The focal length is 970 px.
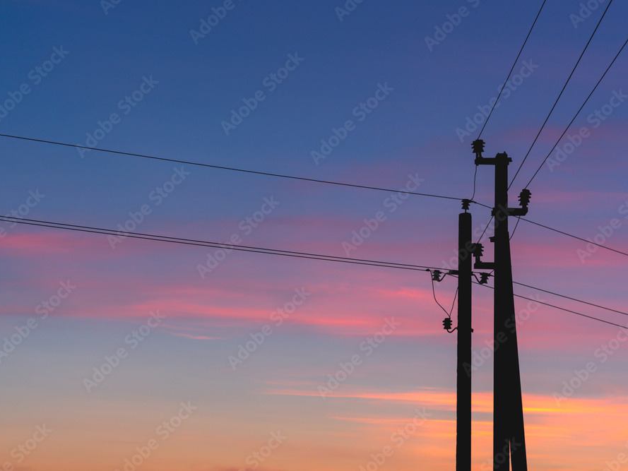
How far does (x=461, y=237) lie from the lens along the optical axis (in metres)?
26.4

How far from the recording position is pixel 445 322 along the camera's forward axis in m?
26.9

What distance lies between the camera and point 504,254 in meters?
24.1

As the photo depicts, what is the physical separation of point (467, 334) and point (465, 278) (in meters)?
1.50

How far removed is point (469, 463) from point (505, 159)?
311 inches

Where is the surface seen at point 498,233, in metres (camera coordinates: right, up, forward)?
(4.59, 0.05, 24.23)

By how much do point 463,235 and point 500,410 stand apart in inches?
206

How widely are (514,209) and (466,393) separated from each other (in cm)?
499

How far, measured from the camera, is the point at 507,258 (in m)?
24.0

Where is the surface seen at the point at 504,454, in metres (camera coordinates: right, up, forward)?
(4.52, -5.19, 23.07)

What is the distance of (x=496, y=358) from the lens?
23520mm

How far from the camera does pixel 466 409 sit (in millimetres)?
25374

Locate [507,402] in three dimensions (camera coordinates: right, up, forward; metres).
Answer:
(4.63, -3.99, 23.30)

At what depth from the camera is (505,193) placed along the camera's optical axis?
81.1ft

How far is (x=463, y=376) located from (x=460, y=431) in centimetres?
143

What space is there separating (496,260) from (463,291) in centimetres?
223

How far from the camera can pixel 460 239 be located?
2644 cm

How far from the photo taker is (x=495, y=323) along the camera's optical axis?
933 inches
